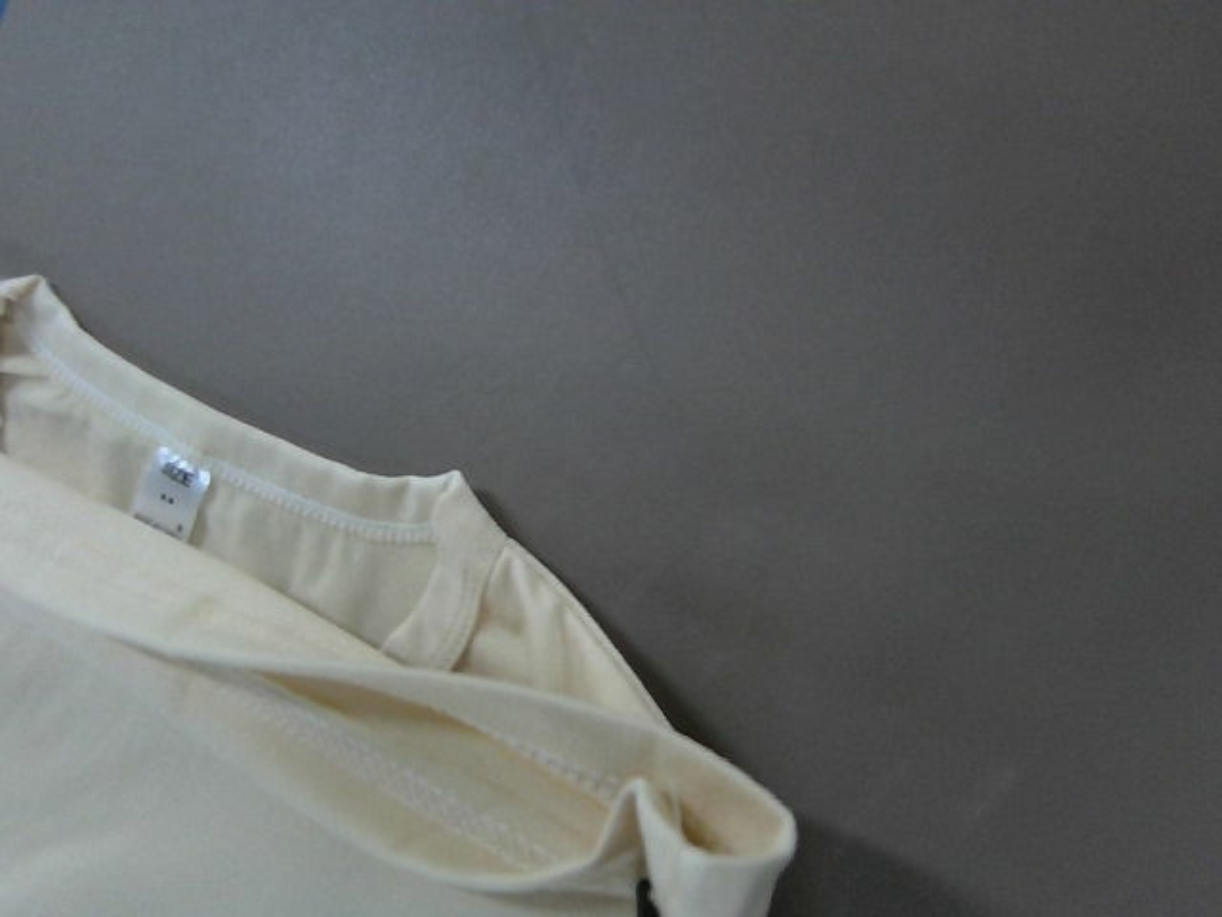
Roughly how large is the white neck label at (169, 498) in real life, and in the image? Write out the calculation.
True span ≈ 2.0 cm
Endpoints: (156, 526), (187, 463)
Span in pixels = √((187 − 156)² + (526 − 463)²) = 70 px
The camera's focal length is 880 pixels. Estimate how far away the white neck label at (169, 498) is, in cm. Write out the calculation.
Distance = focal length × true span ÷ span in pixels = 880 × 2.0 ÷ 70 = 25.1 cm
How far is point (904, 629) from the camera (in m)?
0.20
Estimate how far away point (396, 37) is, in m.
0.25
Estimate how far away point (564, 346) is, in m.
0.23
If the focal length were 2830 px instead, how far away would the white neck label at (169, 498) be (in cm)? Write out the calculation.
Distance = focal length × true span ÷ span in pixels = 2830 × 2.0 ÷ 70 = 80.9 cm
